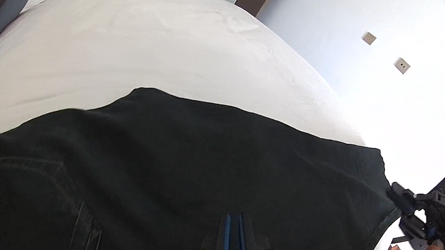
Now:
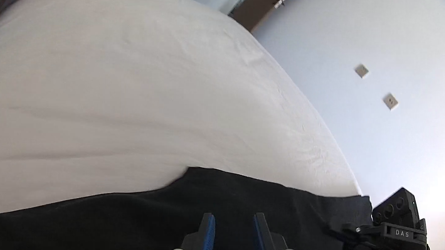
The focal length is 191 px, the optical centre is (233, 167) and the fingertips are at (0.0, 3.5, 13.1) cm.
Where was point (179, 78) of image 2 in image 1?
[158, 42]
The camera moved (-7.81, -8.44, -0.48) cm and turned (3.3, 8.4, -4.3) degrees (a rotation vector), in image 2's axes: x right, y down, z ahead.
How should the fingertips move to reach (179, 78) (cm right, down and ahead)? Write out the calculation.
Match in image 1: (158, 42)
Lens distortion: too large to triangulate
Estimated depth ≈ 27.4 cm
Right of the camera ≈ -8.6 cm
Down from the camera ≈ -14.2 cm
Offset = (right, down, depth) - fingertips = (-8.6, -14.2, 27.4) - (0.0, 3.5, 13.1) = (-8.6, -17.7, 14.3) cm
Between the fingers? no
